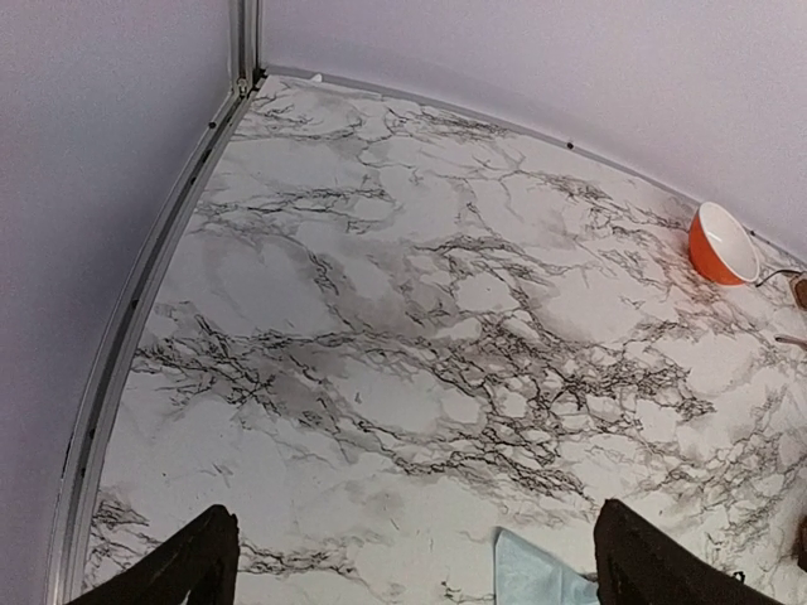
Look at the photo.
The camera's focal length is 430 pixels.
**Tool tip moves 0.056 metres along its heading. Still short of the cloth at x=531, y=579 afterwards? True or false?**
true

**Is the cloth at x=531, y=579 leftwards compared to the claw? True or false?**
false

